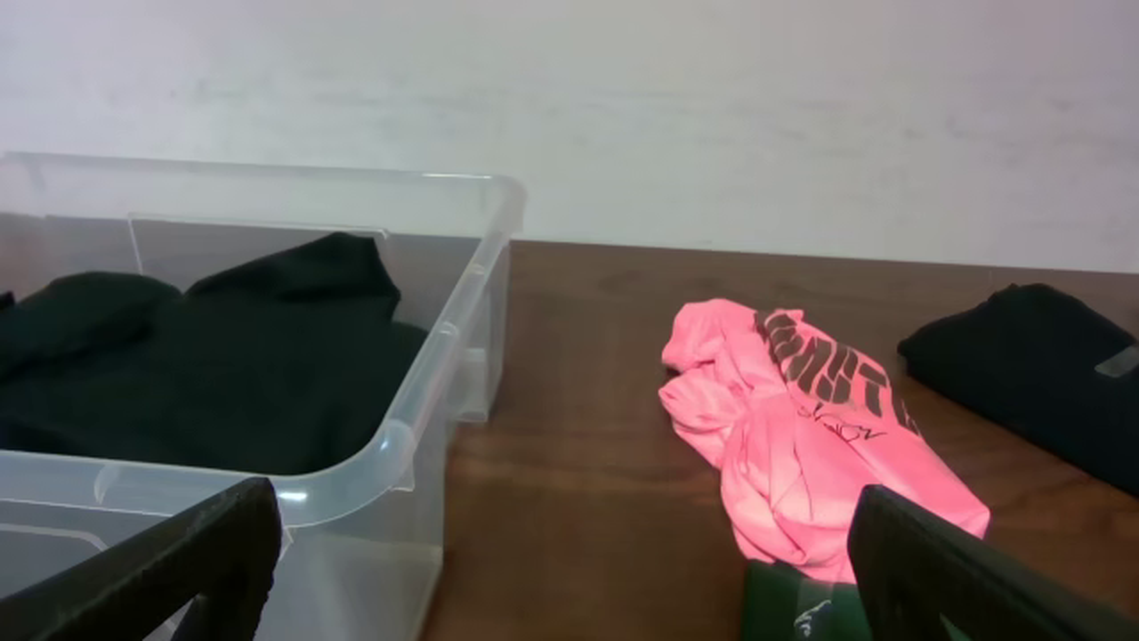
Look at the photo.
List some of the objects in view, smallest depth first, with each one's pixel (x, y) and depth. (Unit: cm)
1. clear plastic bin: [362, 558], 18.7 cm
2. dark green cloth: [782, 602], 23.9 cm
3. black cloth: [289, 362], 31.2 cm
4. pink shirt: [796, 421], 31.6 cm
5. black cloth: [1029, 360], 37.4 cm

